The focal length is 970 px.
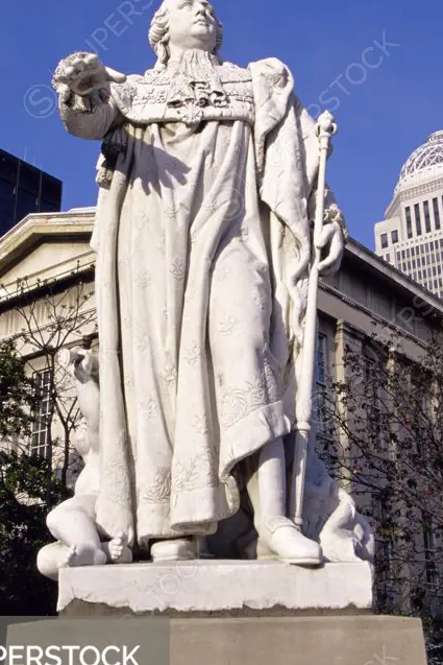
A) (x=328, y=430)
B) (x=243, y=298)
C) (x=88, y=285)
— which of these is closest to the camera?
(x=243, y=298)

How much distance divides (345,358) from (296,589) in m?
16.4

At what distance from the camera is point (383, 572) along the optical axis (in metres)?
22.8

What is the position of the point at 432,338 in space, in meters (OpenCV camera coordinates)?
(4.66, 0.14, 21.35)

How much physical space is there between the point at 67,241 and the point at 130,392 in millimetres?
30255

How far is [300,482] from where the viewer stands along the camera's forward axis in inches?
207

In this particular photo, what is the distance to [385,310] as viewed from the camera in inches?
1489

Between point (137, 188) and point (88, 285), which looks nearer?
point (137, 188)

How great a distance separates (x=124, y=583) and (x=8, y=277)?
33.9 m

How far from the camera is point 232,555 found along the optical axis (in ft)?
17.6

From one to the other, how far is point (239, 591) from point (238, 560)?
0.44 meters

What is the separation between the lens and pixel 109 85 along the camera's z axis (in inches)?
234

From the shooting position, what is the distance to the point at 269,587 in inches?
186

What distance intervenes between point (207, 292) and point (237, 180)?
0.82 metres

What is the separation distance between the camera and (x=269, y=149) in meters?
6.04

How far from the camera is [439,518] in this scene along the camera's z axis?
18.6 meters

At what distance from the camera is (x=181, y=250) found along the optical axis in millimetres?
5600

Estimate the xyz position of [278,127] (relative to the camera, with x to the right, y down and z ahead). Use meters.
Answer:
(0.36, -1.29, 6.09)

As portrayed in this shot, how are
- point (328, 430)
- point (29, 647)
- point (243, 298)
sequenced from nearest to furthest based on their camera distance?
1. point (29, 647)
2. point (243, 298)
3. point (328, 430)

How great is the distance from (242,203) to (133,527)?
6.66ft

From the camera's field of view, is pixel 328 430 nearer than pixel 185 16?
No

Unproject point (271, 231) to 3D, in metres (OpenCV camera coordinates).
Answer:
(0.31, -0.62, 5.91)
